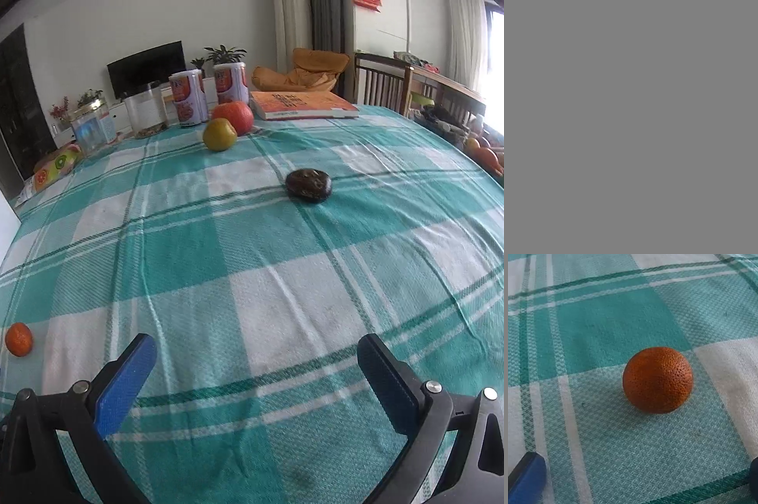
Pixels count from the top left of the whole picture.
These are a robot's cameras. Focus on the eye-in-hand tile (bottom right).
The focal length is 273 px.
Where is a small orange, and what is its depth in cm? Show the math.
Location: (658, 380)
Endpoints: (622, 380), (693, 380)
Apparent span = 693 - 622 = 71 px
Actual span ≈ 3.2 cm
Distance = focal length × actual span / apparent span = 273 × 3.2 / 71 = 12.3 cm
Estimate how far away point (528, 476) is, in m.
0.095
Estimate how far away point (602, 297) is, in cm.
19.1
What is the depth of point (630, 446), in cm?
12.3
